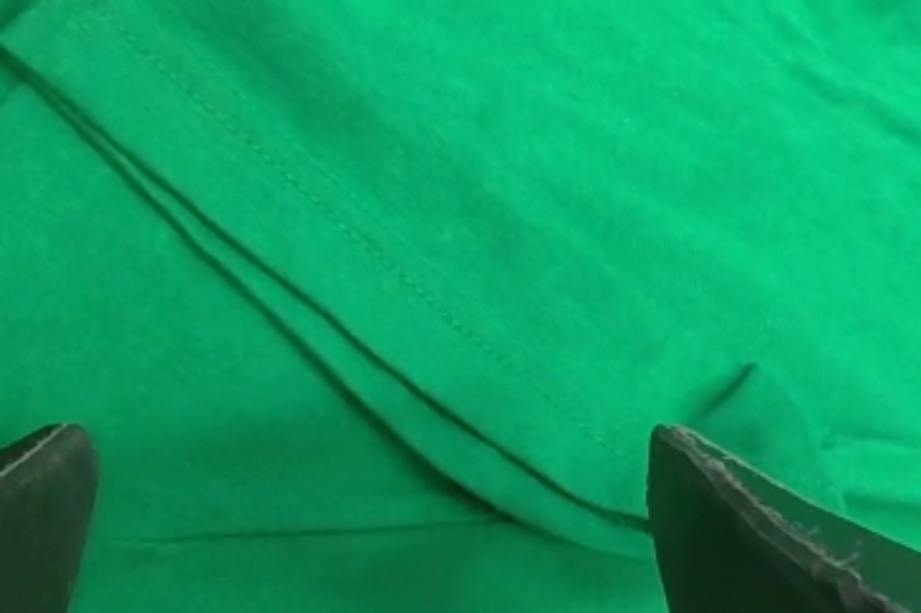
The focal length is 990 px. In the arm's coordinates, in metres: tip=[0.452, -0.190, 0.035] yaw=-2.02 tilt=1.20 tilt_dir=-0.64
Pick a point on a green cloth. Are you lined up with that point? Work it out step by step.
Green cloth: at (372, 97)
Where the gripper would land if it went straight down: (314, 468)
Error right in the picture ≈ 0.008 m
Error up in the picture ≈ 0.069 m
Picture right, in the arm's axes = (cos(yaw), sin(yaw)) = (cos(-2.02), sin(-2.02)) = (-0.434, -0.901)
Picture up, in the arm's axes = (-sin(yaw), cos(yaw)) = (0.901, -0.434)
Move = error right × picture right + error up × picture up = 0.008 × (-0.434, -0.901) + 0.069 × (0.901, -0.434) = (0.059, -0.037) m
Target = tip + move = (0.452, -0.190) + (0.059, -0.037) = (0.511, -0.227) m
Distance to move = √(0.059² + (-0.037)²) = 0.070 m
Lined up (within 0.02 m)? 0.070 ≥ 0.02, so no
